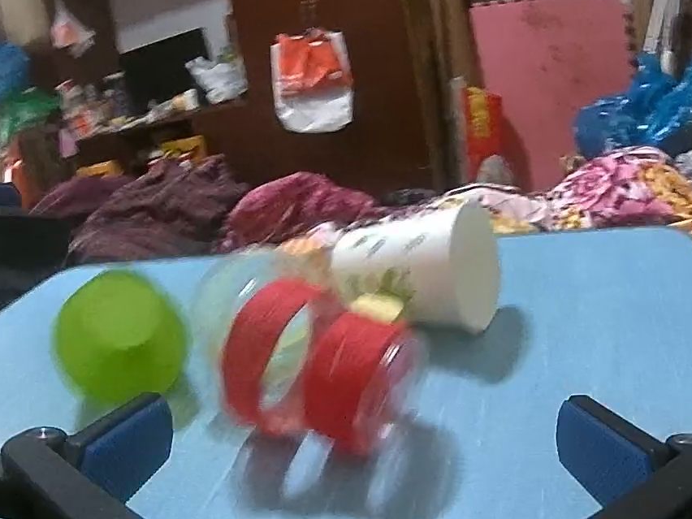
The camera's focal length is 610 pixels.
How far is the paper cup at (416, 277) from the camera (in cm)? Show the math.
True span ≈ 5.9 cm
Endpoints: (403, 218), (428, 326)
Span in pixels = sqrt((428 - 403)^2 + (326 - 218)^2) = 111 px
Distance = focal length * true span / span in pixels = 610 * 5.9 / 111 = 32.4 cm
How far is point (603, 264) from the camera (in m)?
0.382
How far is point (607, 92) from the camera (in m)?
2.555
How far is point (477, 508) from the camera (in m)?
0.207
